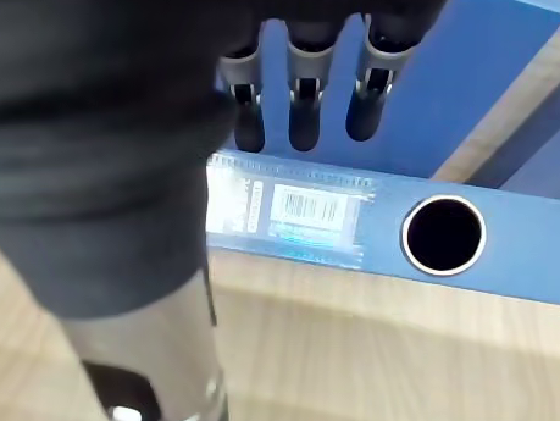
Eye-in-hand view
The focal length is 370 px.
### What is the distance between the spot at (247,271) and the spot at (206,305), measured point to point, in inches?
9.4

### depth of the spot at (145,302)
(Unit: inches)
2.3

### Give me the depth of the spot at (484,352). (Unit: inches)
11.9

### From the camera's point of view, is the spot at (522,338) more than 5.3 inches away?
Yep

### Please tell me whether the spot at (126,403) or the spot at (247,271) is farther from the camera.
spot at (247,271)

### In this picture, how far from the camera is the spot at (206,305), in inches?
2.8

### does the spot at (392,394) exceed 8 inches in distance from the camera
Yep

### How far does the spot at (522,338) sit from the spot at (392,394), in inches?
5.0

